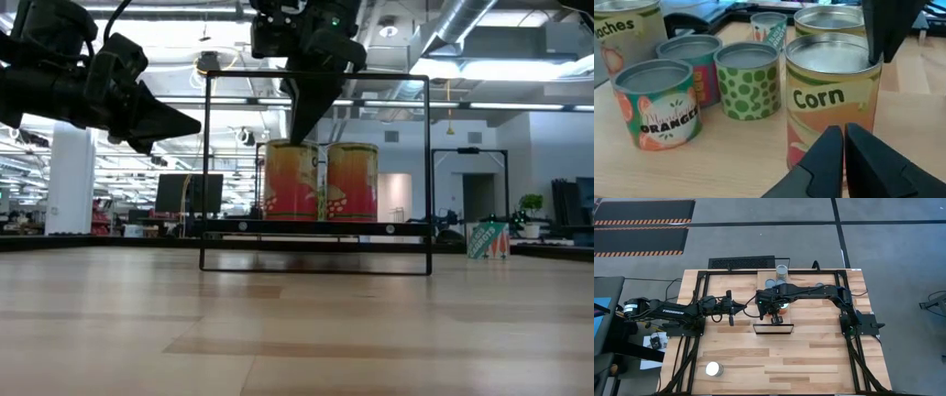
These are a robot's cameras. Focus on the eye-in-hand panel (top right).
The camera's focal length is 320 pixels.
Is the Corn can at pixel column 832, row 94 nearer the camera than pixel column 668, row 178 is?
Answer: yep
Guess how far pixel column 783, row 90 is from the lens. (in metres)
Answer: About 0.361 metres.
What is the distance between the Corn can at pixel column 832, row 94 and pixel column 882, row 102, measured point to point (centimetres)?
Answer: About 16.3 centimetres.
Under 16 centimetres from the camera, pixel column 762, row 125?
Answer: nope
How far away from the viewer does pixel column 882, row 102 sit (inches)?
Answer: Roughly 13.0 inches.
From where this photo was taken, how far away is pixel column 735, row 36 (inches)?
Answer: Estimated at 24.6 inches.
